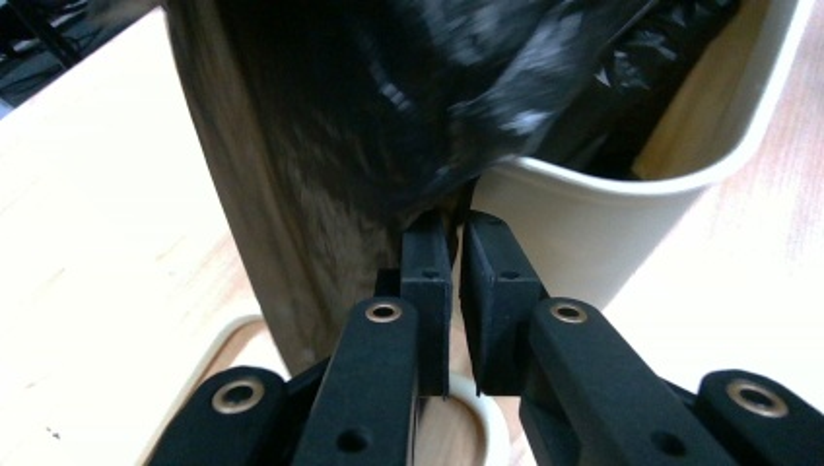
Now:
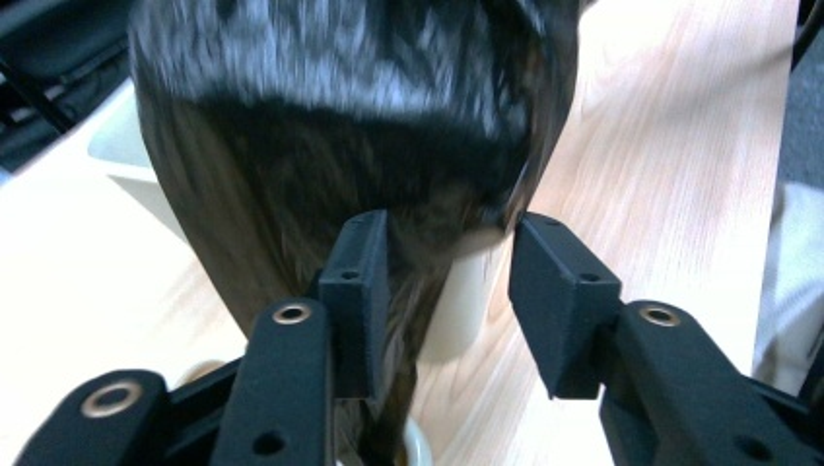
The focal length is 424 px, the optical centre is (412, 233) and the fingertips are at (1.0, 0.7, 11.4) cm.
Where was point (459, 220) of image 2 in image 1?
[703, 138]
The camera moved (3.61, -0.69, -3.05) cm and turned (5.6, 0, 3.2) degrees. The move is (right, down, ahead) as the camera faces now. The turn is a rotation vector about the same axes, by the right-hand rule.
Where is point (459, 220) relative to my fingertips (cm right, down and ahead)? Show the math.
Same point in image 1: (703, 138)
Lens distortion: small
Without the rotation = (703, 138) rotated by (-5.6, 0, -3.2) degrees = (693, 165)
Disparity in x = 693 - 459 = 234 px
Pixels from centre = 693 - 412 = 281 px
Depth = (focal length * move right - pixels from centre * move ahead) / disparity = (424 * 3.61 - 281 * (-3.05)) / 234 = (1530.64 - (-857.05)) / 234 = 2387.69 / 234 = 10.2 cm
Right of the camera = (x - centre x) * depth / focal length = (459 - 412) * 10.2 / 424 = 1.1 cm
Down from the camera = (y - centre y) * depth / focal length = (220 - 233) * 10.2 / 424 = -0.3 cm
Offset = (right, down, depth) - fingertips = (1.1, -0.3, 10.2) - (1.0, 0.7, 11.4) = (0.1, -1.0, -1.2) cm
Between the fingers? maybe
